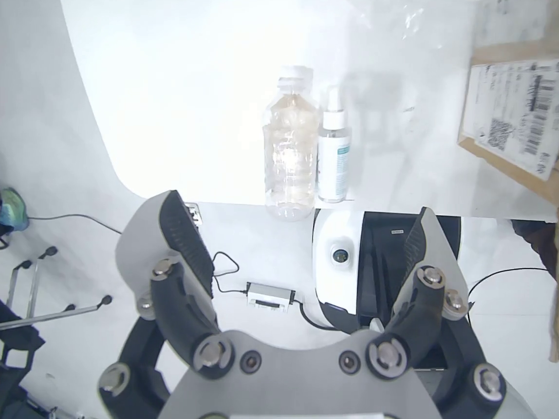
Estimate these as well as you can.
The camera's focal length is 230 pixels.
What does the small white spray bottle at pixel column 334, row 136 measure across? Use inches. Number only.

1.5

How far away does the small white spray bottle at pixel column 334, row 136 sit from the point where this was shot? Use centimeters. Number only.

27.1

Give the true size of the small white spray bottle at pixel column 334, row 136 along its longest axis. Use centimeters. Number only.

14.0

